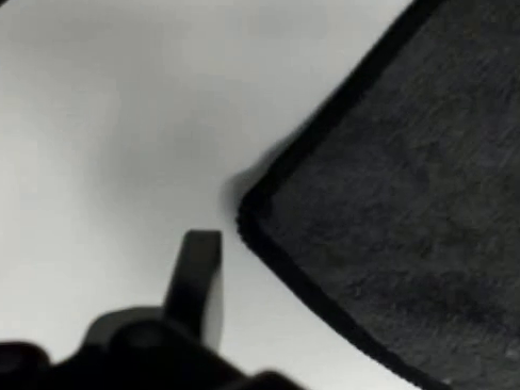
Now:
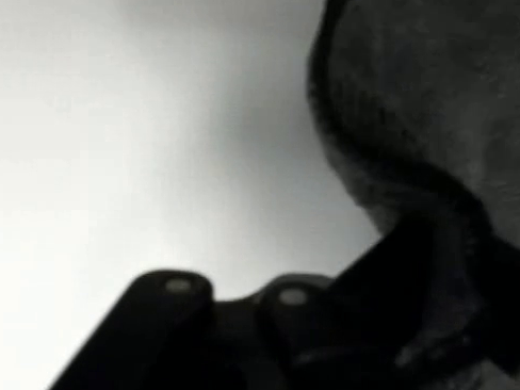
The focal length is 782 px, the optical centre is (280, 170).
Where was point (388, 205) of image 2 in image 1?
moved
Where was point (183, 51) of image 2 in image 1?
[266, 92]
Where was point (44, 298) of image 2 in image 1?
hidden
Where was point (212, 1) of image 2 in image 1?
[295, 39]
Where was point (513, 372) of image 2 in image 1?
on the gripper
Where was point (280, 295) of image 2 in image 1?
on the gripper
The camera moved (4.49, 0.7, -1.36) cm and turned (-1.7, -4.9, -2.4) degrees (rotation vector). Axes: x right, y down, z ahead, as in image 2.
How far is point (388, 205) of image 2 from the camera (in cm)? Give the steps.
Match in image 1: it moved, so can't triangulate
Depth by eye ≈ 16.5 cm
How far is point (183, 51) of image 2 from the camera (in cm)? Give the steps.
Match in image 1: (266, 92)
Lens distortion: small
With the camera's turn undone = (266, 92) rotated by (1.7, 4.9, 2.4) degrees = (337, 69)
Disparity in x = 337 - 183 = 154 px
Pixels from centre = 337 - 280 = 57 px
Depth = (focal length * move right - pixels from centre * move ahead) / disparity = (782 * 4.49 - 57 * (-1.36)) / 154 = (3511.18 - (-77.52)) / 154 = 3588.7 / 154 = 23.3 cm
